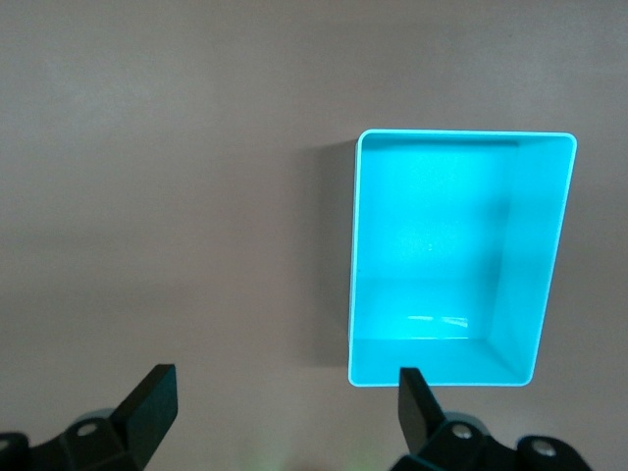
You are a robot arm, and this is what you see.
Determine the distance from point 121,303 to point 484,74. Measure in metres. about 0.595 m
Determine the distance from point 191,100 to point 467,391. Measure in metres. about 0.597 m
Determine the distance from point 81,388 to point 355,308. Measure in metres. about 0.454 m
Between point 484,74 and point 467,391, what's closest to the camera? point 484,74
closer to camera: point 191,100 or point 355,308? point 191,100
